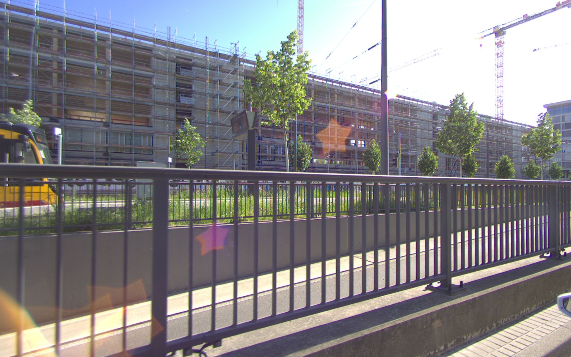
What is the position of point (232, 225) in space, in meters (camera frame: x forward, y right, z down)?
(7.48, -1.41, 1.09)

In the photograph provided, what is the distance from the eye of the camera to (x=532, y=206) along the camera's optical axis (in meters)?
3.66

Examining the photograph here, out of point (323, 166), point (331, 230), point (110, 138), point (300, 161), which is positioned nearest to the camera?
point (331, 230)

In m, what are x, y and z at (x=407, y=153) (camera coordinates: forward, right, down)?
(67.60, 27.74, -5.89)

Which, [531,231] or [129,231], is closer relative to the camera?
[531,231]

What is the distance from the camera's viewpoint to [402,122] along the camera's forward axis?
70.5 m

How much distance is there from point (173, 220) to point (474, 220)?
6.14m

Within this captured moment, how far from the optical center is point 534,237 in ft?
12.3

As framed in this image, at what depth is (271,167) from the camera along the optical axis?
4935 centimetres

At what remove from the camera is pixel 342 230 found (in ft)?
30.6

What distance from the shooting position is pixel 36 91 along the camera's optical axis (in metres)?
35.5

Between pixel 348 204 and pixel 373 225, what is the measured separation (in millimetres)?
8411

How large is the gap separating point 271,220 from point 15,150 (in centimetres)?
1134

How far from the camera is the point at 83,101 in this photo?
130 feet

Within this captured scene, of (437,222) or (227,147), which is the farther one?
(227,147)

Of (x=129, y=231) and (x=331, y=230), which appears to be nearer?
(x=129, y=231)

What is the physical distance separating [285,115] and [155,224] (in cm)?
522

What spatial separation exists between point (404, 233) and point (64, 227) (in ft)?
33.7

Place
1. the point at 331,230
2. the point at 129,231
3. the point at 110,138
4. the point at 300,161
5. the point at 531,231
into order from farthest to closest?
the point at 110,138
the point at 300,161
the point at 331,230
the point at 129,231
the point at 531,231

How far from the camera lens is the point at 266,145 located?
49.2m

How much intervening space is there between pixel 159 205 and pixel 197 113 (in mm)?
38137

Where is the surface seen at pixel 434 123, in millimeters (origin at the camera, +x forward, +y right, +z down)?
(72285, 36298, -13437)

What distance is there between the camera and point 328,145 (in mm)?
53636
